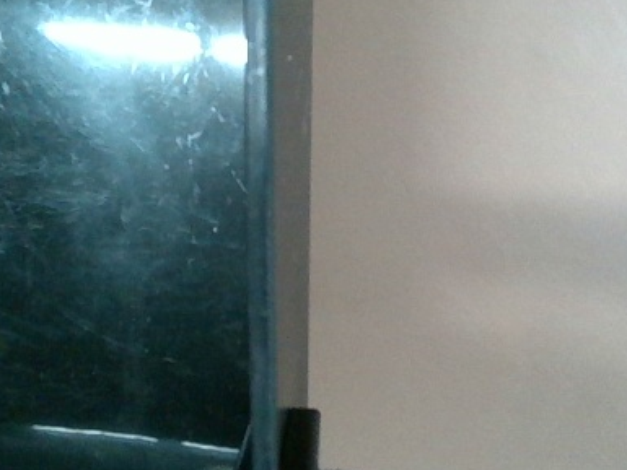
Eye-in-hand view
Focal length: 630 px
**depth check: the point at (562, 126) vs the point at (134, 34), which is farther**
the point at (562, 126)

**Camera-to-point at (4, 376) range?**
22.5 centimetres

**How much distance separates the camera from the point at (139, 236)?**
20.9 centimetres

